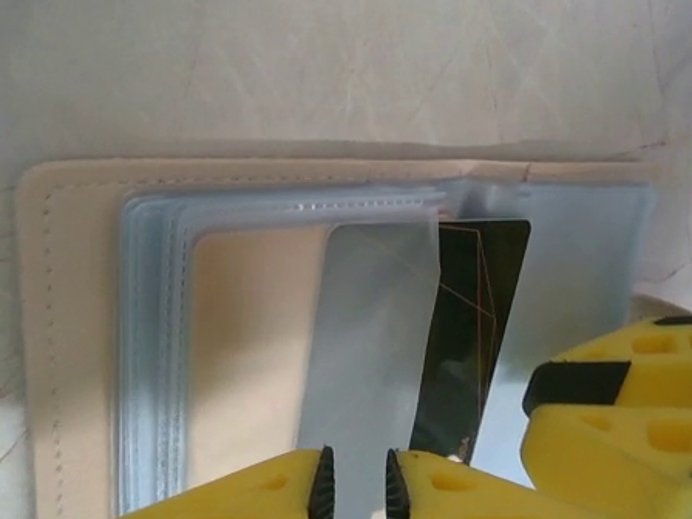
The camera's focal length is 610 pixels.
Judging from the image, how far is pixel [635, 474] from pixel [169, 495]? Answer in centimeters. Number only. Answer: 8.8
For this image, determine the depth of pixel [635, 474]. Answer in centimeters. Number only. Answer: 10.8
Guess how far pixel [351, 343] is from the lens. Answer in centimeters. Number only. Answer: 12.8
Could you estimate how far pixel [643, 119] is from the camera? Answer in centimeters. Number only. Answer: 16.2
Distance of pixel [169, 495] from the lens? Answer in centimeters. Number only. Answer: 12.0
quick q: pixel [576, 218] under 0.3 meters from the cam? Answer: yep
